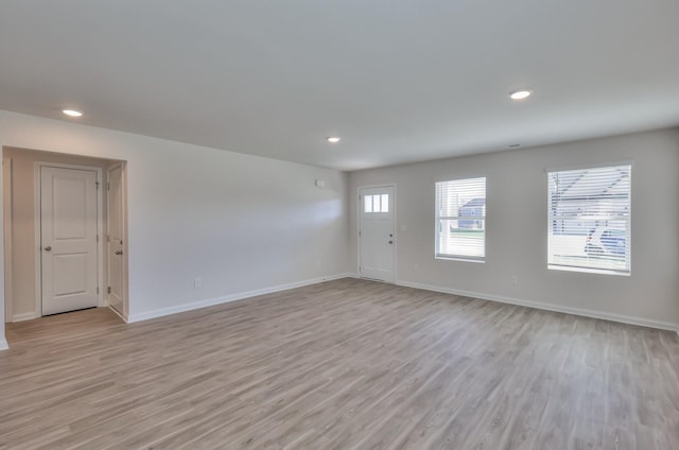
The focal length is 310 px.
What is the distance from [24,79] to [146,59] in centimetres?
118

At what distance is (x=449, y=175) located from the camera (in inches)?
223

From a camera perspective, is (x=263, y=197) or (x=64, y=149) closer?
(x=64, y=149)

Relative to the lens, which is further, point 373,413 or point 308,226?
point 308,226

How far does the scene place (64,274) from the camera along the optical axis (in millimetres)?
4555

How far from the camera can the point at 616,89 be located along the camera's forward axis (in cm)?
265

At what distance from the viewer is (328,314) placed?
14.5ft

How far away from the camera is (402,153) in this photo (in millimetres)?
5180

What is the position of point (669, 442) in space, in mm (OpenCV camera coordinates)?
(2021, 1327, 1922)

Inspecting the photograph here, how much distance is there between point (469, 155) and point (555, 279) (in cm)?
233

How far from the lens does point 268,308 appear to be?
4.73 meters

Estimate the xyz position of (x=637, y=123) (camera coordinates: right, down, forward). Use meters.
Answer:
(3.42, -1.17, 3.62)

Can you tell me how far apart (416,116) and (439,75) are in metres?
0.93

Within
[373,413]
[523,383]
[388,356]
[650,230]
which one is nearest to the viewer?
[373,413]

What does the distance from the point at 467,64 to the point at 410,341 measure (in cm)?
273

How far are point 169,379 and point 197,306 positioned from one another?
7.19ft

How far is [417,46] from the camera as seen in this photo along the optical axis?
2.00 meters

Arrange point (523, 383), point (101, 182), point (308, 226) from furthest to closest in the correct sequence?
1. point (308, 226)
2. point (101, 182)
3. point (523, 383)

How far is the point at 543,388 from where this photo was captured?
2516 mm

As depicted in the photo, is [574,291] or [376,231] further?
[376,231]

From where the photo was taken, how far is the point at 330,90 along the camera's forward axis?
270cm

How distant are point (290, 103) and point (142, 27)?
1.35 metres

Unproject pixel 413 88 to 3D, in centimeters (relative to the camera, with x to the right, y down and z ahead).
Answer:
(62, -114, 264)
